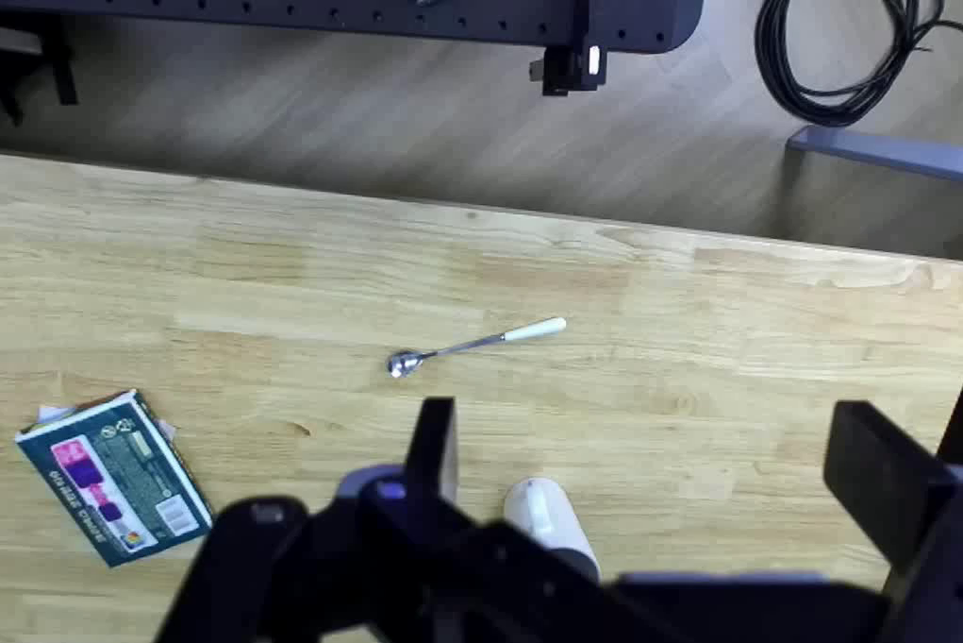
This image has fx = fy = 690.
What depth would a depth sensor at the camera report for the white handle?
about 67.0 cm
I'd like to know the width of the dark green box.
about 12.0 cm
From this vantage point, how far off is the table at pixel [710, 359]?
about 71.0 cm
